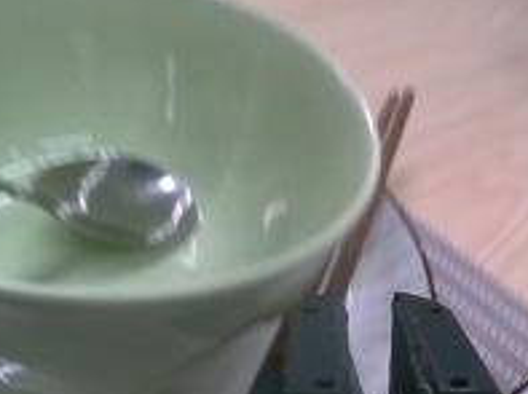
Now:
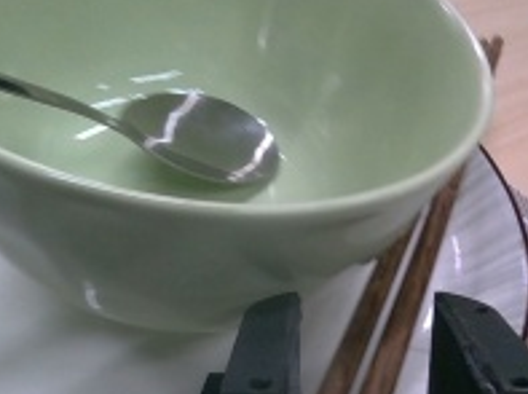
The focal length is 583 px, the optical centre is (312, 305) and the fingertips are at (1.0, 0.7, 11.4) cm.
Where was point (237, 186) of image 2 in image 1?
[156, 247]
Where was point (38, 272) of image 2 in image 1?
out of view
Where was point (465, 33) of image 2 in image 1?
[357, 98]
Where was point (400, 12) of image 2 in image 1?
[301, 78]
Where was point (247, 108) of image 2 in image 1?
[163, 165]
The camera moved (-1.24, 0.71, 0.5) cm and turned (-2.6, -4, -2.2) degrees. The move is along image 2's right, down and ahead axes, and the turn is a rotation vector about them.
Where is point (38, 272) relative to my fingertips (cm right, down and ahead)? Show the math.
In image 1: out of view, so can't triangulate
Depth by eye ≈ 10.8 cm
Right of the camera = (x - centre x) * depth / focal length = (38 - 312) * 10.8 / 583 = -5.1 cm
Down from the camera = (y - centre y) * depth / focal length = (272 - 305) * 10.8 / 583 = -0.6 cm
Offset = (right, down, depth) - fingertips = (-5.1, -0.6, 10.8) - (1.0, 0.7, 11.4) = (-6.1, -1.3, -0.6) cm
Between the fingers? no
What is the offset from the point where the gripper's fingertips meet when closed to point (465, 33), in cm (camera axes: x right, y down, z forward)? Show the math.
In image 1: (357, 98)
Lens distortion: small
With the camera's turn undone = (357, 98) rotated by (2.6, 4, 2.2) degrees = (408, 69)
Parallax in x = 408 - 465 = -57 px
Pixels from centre = 408 - 312 = 96 px
Depth = (focal length * move right - pixels from centre * move ahead) / parallax = (583 * (-1.24) - 96 * 0.5) / (-57) = (-722.92 - 48) / (-57) = -770.92 / (-57) = 13.5 cm
Right of the camera = (x - centre x) * depth / focal length = (465 - 312) * 13.5 / 583 = 3.5 cm
Down from the camera = (y - centre y) * depth / focal length = (33 - 305) * 13.5 / 583 = -6.3 cm
Offset = (right, down, depth) - fingertips = (3.5, -6.3, 13.5) - (1.0, 0.7, 11.4) = (2.5, -7.0, 2.1) cm
Between the fingers? no
